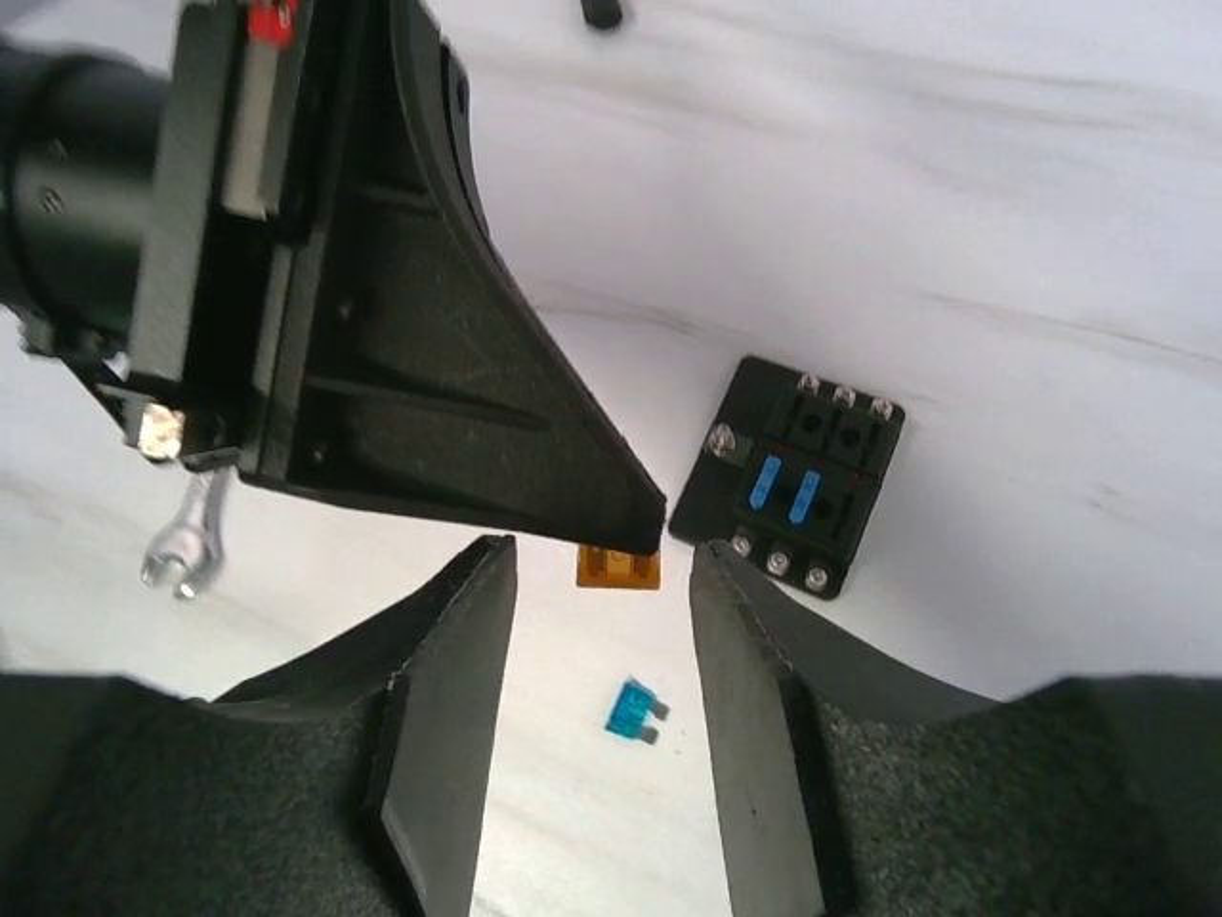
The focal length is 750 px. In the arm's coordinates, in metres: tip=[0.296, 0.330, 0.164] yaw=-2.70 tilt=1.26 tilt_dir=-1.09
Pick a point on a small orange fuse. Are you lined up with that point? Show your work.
Small orange fuse: at (604, 568)
Going straight down, the gripper lands at: (598, 571)
Gap right in the image ≈ 0.001 m
Gap up in the image ≈ 0.002 m
Image right, in the arm's axes = (cos(yaw), sin(yaw)) = (cos(-2.70), sin(-2.70)) = (-0.904, -0.427)
Image up, in the arm's axes = (-sin(yaw), cos(yaw)) = (0.427, -0.904)
Move = gap right × image right + gap up × image up = 0.001 × (-0.904, -0.427) + 0.002 × (0.427, -0.904) = (0.000, -0.002) m
New position = tip + move = (0.296, 0.330) + (0.000, -0.002) = (0.296, 0.328) m
Distance to move = √(0.000² + (-0.002)²) = 0.002 m
Lined up (within 0.02 m)? 0.002 < 0.02, so yes
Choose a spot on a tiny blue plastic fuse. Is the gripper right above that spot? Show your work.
Tiny blue plastic fuse: at (770, 469)
Going straight down, the gripper lands at: (598, 571)
Gap right in the image ≈ 0.047 m
Gap up in the image ≈ 0.060 m
Image right, in the arm's axes = (cos(yaw), sin(yaw)) = (cos(-2.70), sin(-2.70)) = (-0.904, -0.427)
Image up, in the arm's axes = (-sin(yaw), cos(yaw)) = (0.427, -0.904)
Move = gap right × image right + gap up × image up = 0.047 × (-0.904, -0.427) + 0.060 × (0.427, -0.904) = (-0.017, -0.074) m
New position = tip + move = (0.296, 0.330) + (-0.017, -0.074) = (0.279, 0.256) m
Distance to move = √((-0.017)² + (-0.074)²) = 0.076 m
Lined up (within 0.02 m)? 0.076 ≥ 0.02, so no
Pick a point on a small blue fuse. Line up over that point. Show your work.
Small blue fuse: at (638, 702)
Going straight down, the gripper lands at: (598, 571)
Gap right in the image ≈ -0.005 m (measured parallel to the ground, though from here the point appears right of the landing spot)
Gap up in the image ≈ -0.018 m
Image right, in the arm's axes = (cos(yaw), sin(yaw)) = (cos(-2.70), sin(-2.70)) = (-0.904, -0.427)
Image up, in the arm's axes = (-sin(yaw), cos(yaw)) = (0.427, -0.904)
Move = gap right × image right + gap up × image up = -0.005 × (-0.904, -0.427) + (-0.018) × (0.427, -0.904) = (-0.003, 0.018) m
New position = tip + move = (0.296, 0.330) + (-0.003, 0.018) = (0.293, 0.348) m
Distance to move = √((-0.003)² + 0.018²) = 0.018 m
Lined up to begin with (within 0.02 m)? 0.018 < 0.02, so yes
